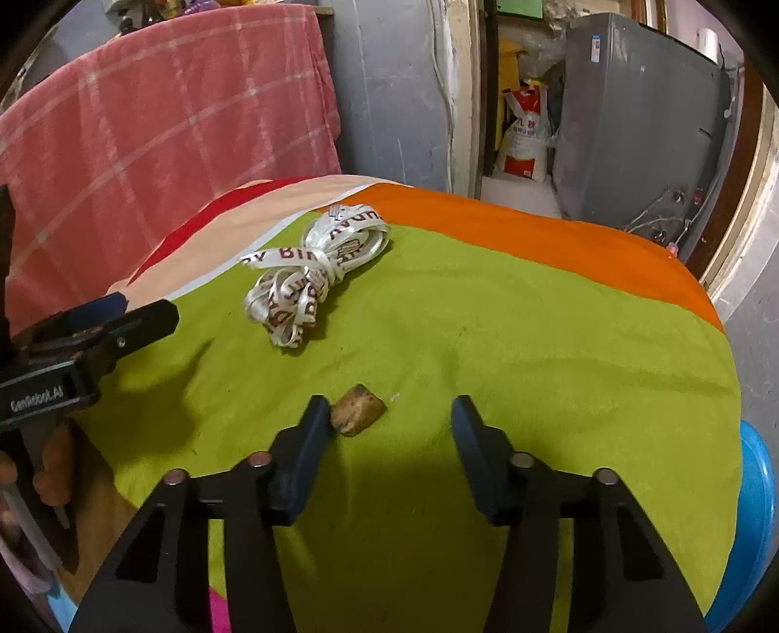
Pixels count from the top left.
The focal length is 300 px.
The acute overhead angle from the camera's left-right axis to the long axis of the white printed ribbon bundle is 58 degrees.
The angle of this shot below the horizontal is 51 degrees.
